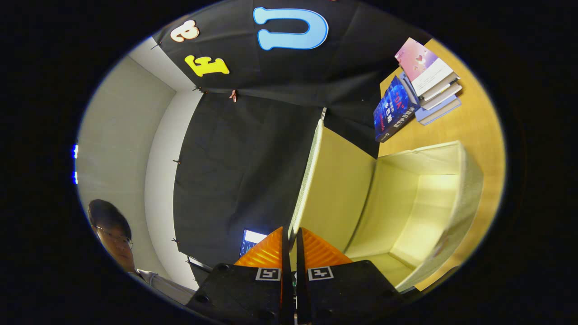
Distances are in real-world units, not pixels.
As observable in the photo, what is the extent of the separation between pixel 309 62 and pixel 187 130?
54.53 inches

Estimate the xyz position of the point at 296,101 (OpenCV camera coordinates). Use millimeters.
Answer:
(29, -565, 989)

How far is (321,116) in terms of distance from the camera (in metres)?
0.967

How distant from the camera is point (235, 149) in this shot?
1115 millimetres

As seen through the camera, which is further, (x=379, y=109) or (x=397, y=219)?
(x=379, y=109)

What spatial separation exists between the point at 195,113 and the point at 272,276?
1736 millimetres

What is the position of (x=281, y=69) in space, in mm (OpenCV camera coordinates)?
(-72, -715, 732)

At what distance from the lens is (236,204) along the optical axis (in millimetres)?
1050

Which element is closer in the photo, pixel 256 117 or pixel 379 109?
pixel 379 109

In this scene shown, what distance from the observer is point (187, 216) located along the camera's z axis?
111.1 centimetres

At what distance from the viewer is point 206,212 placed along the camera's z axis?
1.094 metres

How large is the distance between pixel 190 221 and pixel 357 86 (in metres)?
1.851

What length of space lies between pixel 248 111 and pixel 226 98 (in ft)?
1.252

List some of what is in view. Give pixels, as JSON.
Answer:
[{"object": "wooden tabletop", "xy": [479, 122]}]

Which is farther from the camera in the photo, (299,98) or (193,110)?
(193,110)

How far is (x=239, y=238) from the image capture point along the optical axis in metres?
1.040

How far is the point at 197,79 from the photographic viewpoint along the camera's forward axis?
963mm

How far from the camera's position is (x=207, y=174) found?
3.708 ft
